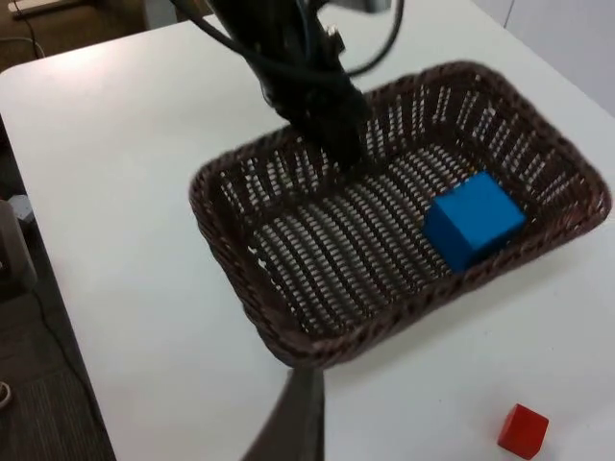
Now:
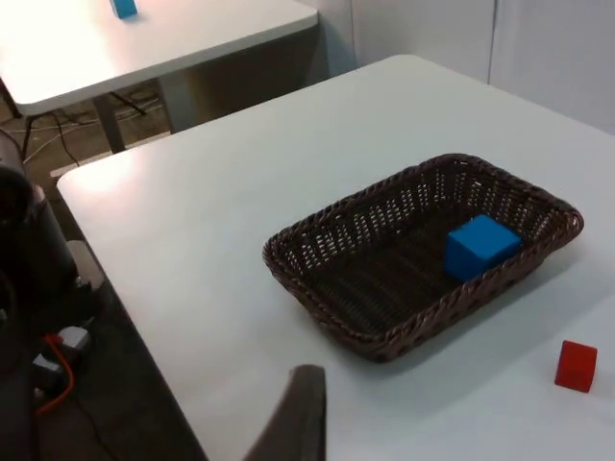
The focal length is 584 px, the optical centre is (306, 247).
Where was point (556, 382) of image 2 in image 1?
[499, 443]
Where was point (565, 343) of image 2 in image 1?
[518, 406]
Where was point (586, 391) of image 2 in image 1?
[528, 458]
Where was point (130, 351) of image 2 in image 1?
hidden
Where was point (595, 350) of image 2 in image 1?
[546, 420]
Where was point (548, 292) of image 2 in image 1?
[513, 326]
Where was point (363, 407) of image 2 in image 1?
hidden
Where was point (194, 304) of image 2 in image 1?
[131, 280]
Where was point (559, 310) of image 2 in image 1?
[520, 351]
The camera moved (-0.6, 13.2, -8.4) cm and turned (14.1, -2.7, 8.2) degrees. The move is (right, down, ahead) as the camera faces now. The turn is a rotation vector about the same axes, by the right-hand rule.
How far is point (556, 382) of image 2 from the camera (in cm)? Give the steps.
Same point in image 1: (499, 443)
Lens distortion: small
Without the rotation = (499, 443) rotated by (-14.1, 2.7, -8.2) degrees = (597, 589)
Disparity in y = 589 - 382 = 207 px
Pixels from centre = 589 - 247 = 342 px
Depth = (focal length * move down - pixels from centre * move ahead) / disparity = (584 * 13.2 - 342 * (-8.4)) / 207 = (7708.8 - (-2872.8)) / 207 = 10581.6 / 207 = 51.1 cm
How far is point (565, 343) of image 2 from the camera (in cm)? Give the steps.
Same point in image 1: (518, 406)
Lens distortion: small
Without the rotation = (518, 406) rotated by (-14.1, 2.7, -8.2) degrees = (607, 540)
Disparity in y = 540 - 343 = 197 px
Pixels from centre = 540 - 247 = 293 px
Depth = (focal length * move down - pixels from centre * move ahead) / disparity = (584 * 13.2 - 293 * (-8.4)) / 197 = (7708.8 - (-2461.2)) / 197 = 10170 / 197 = 51.6 cm
